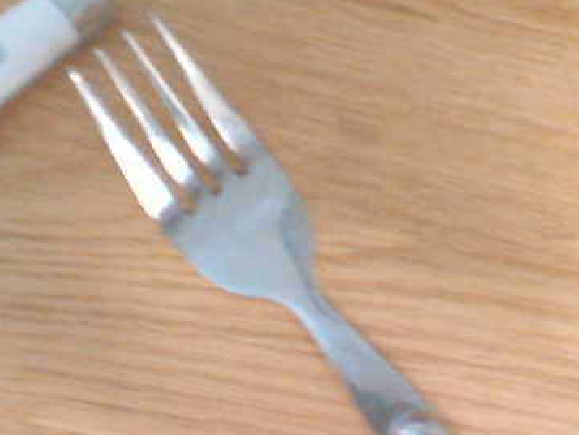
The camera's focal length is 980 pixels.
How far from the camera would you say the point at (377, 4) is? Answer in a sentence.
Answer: The distance between the lens and the point at (377, 4) is 21.9 centimetres.
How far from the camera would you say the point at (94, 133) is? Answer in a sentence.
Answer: The estimated depth of the point at (94, 133) from the camera is 20.9 centimetres.
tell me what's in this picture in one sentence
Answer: a shiny metal fork with four prongs is lying on a light wood-grain surface, with part of a white and silvery object in the top left corner.
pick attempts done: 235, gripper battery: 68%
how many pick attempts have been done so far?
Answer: 235 pick attempts
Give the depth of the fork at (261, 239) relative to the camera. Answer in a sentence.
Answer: From where the picture was taken, the fork at (261, 239) is about 20.7 centimetres away.
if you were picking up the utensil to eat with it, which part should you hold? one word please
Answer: handle
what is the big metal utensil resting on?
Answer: a wood-grain surface
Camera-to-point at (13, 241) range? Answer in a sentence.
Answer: The point at (13, 241) sits 20.5 centimetres from the camera.
